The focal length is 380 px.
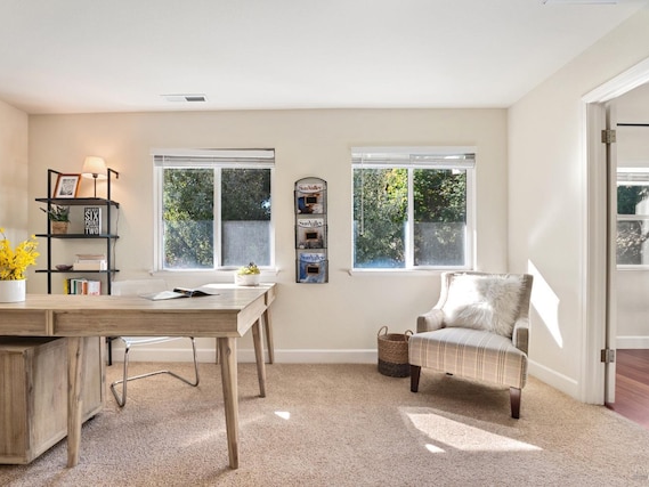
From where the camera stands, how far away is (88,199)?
3.24 m

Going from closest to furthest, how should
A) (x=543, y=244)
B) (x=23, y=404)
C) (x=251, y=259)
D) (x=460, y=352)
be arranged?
(x=23, y=404)
(x=460, y=352)
(x=543, y=244)
(x=251, y=259)

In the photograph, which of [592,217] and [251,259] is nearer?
[592,217]

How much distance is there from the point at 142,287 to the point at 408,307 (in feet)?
7.65

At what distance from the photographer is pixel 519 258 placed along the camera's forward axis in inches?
136

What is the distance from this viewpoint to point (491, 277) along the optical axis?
305 centimetres

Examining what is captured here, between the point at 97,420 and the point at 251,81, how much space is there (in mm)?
2592

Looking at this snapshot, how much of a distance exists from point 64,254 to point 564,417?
13.8 ft

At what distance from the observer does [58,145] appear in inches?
139

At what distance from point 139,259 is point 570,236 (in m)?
3.59

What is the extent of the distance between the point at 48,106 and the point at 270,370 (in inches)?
122

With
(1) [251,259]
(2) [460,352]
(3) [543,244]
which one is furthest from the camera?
(1) [251,259]

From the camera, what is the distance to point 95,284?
3332 millimetres

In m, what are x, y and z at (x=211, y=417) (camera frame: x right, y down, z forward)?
(-0.71, 1.09, 2.35)

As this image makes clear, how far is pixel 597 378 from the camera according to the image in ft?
8.67

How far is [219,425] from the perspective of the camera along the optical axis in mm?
2241

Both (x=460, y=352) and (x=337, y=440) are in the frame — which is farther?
(x=460, y=352)

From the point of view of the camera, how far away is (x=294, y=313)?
11.7 ft

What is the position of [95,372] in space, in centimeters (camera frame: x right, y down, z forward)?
(-143, 80, 230)

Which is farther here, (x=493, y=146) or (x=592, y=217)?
(x=493, y=146)

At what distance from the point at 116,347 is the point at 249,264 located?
146 centimetres

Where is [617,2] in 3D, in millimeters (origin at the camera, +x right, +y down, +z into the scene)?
(1566, -1289, 2103)

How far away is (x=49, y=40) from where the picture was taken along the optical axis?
7.59ft
